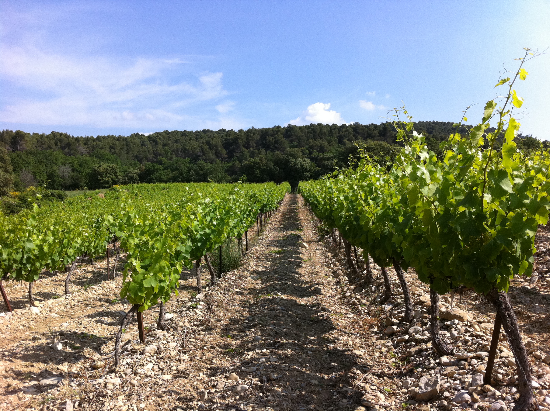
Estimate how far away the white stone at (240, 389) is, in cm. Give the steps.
Edge pixels: (232, 390), (249, 386)
Real size ≈ 18.6 cm
Size in pixels = √((249 − 232)² + (390 − 386)²) = 17 px
Focal length ≈ 320 px
Distance from the camera = focal length × real size / size in pixels = 320 × 18.6 / 17 = 350.1 cm
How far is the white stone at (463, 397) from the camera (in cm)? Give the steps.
Edge pixels: (452, 400), (471, 399)
Real size ≈ 17.0 cm
Size in pixels = √((471 − 452)² + (400 − 399)²) = 19 px
Distance from the camera = focal length × real size / size in pixels = 320 × 17.0 / 19 = 286.3 cm
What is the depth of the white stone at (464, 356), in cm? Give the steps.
Edge pixels: (454, 355), (473, 355)
Real size ≈ 21.2 cm
Size in pixels = 473 − 454 = 19 px
Distance from the camera = focal length × real size / size in pixels = 320 × 21.2 / 19 = 357.1 cm
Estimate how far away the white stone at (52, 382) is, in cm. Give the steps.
Edge pixels: (38, 383), (62, 380)
Real size ≈ 29.0 cm
Size in pixels = √((62 − 38)² + (383 − 380)²) = 24 px
Distance from the camera = focal length × real size / size in pixels = 320 × 29.0 / 24 = 386.7 cm
